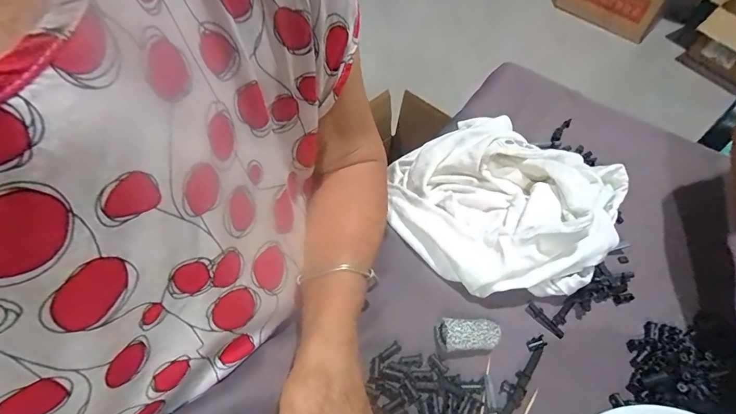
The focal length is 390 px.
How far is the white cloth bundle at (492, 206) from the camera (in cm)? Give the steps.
Edge pixels: (387, 190), (627, 190)
True size ≈ 21.3 cm
Size in pixels = 627 - 387 = 240 px
Depth = focal length * true size / size in pixels = 390 * 21.3 / 240 = 34.6 cm
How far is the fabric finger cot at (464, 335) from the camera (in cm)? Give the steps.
Edge pixels: (435, 335), (501, 335)
True size ≈ 5.0 cm
Size in pixels = 501 - 435 = 66 px
Depth = focal length * true size / size in pixels = 390 * 5.0 / 66 = 29.5 cm
